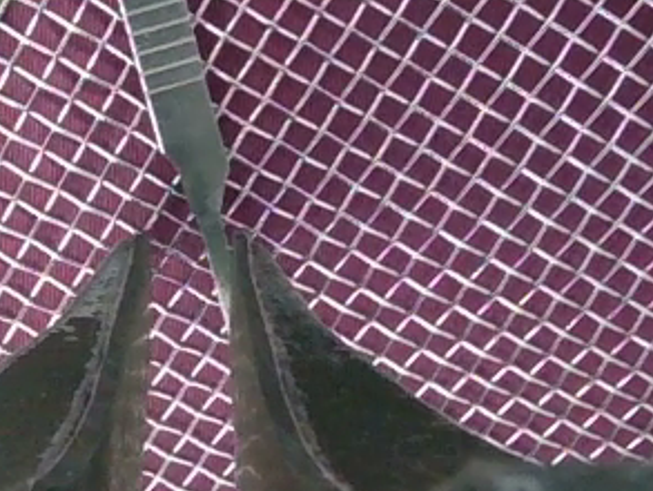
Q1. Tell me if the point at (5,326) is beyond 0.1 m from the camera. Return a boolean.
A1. true

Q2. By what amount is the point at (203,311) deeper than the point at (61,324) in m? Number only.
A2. 0.054

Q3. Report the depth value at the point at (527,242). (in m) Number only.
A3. 0.164

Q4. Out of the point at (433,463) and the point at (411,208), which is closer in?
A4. point at (433,463)

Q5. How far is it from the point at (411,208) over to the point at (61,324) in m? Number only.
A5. 0.069

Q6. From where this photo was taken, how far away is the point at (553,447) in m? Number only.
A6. 0.182

